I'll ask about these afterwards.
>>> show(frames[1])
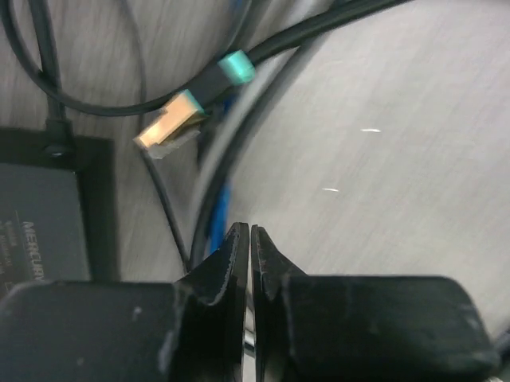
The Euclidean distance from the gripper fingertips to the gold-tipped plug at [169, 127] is 6 cm.
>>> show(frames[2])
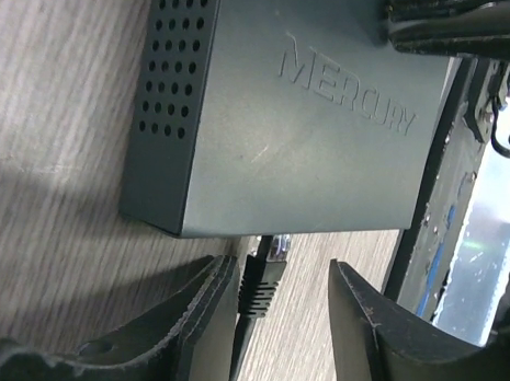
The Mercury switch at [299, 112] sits 5 cm from the gripper's fingertips.
